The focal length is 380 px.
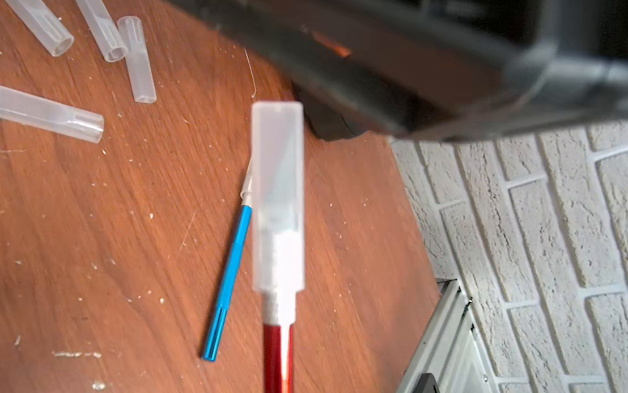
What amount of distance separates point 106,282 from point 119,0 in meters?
0.153

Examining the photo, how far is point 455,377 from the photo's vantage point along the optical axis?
0.491 m

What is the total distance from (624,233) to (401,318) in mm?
304

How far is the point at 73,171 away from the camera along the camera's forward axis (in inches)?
6.69

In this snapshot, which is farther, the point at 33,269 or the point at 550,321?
the point at 550,321

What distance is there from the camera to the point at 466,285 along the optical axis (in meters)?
0.595

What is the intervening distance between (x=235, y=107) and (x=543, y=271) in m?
0.482

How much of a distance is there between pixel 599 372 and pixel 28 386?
2.231 ft

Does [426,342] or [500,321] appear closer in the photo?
[426,342]

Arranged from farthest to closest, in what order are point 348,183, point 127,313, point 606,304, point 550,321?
point 550,321 → point 606,304 → point 348,183 → point 127,313

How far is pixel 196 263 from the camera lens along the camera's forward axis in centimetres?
21.0

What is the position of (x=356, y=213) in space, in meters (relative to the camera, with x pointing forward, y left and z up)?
(0.395, -0.041, -0.018)

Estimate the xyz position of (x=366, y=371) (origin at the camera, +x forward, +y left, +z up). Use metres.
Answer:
(0.327, -0.045, -0.145)

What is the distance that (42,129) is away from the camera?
6.44 inches

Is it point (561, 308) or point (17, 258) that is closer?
point (17, 258)

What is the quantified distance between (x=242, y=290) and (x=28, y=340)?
4.64 inches

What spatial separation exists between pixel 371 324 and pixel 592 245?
0.339 meters

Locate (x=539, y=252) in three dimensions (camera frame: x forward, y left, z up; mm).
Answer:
(541, -302, -74)

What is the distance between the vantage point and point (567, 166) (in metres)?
0.505

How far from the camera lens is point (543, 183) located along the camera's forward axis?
20.50 inches

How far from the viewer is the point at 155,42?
235 mm

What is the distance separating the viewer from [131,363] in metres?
0.164

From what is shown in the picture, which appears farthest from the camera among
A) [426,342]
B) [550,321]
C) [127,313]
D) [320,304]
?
[550,321]
